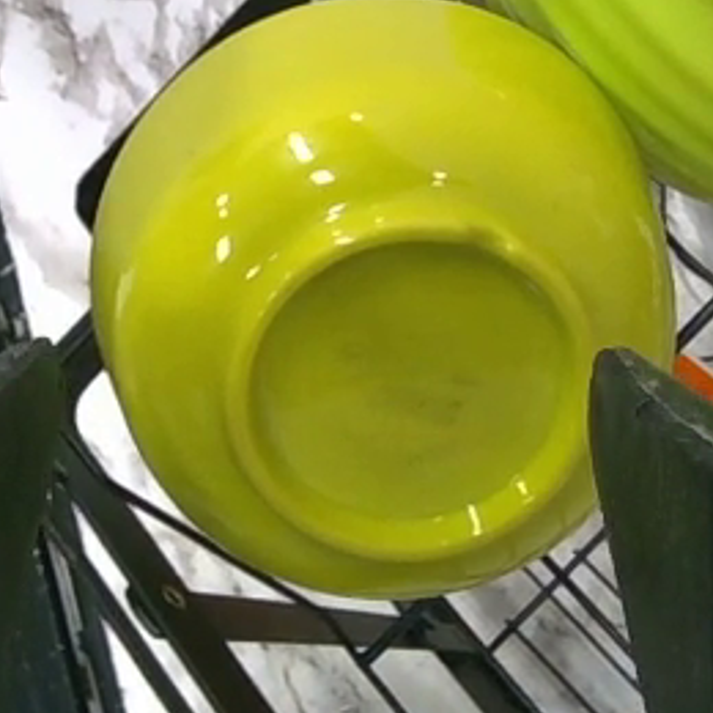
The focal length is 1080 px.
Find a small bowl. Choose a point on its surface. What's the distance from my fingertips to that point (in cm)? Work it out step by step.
Where the fingertips would meet: at (317, 374), depth ≈ 14.9 cm
Small bowl: at (379, 226), depth ≈ 15.7 cm
Ahead = object depth - fingertip depth = 15.7 - 14.9 = 0.8 cm
Right of the fingertips ≈ 0.9 cm
Down from the fingertips ≈ -2.0 cm
Distance = sqrt(ahead^2 + right^2 + down^2) = sqrt(0.8^2 + 0.9^2 + (-2.0)^2) = 2.3 cm
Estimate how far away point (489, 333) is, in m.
0.165
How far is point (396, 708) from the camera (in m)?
0.407
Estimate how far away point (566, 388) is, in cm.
16.7
